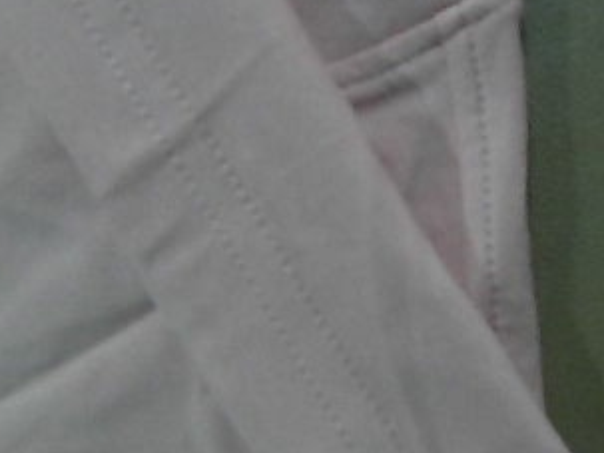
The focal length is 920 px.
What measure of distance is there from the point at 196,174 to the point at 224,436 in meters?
0.041

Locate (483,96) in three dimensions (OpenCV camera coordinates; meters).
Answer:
(0.028, -0.020, 0.140)

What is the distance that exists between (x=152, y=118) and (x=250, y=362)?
0.041 m

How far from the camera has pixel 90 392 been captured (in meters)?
0.152

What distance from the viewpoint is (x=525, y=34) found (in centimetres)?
14.0

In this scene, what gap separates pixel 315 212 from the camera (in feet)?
0.472

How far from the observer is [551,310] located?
0.143 meters

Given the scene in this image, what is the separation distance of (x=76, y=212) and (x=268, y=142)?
3.2cm

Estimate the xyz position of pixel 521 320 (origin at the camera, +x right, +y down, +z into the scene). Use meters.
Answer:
(0.034, 0.015, 0.143)

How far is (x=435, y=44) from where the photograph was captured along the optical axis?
5.51 inches

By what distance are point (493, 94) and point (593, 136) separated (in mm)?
17

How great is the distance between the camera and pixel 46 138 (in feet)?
0.490

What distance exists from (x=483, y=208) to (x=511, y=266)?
0.010 metres

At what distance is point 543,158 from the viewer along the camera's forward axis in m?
0.141

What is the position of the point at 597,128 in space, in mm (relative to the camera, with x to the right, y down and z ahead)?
(46, -15, 140)

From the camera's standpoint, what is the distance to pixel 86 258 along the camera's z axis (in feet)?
0.492

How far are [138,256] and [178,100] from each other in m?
0.025

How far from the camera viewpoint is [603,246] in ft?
0.463
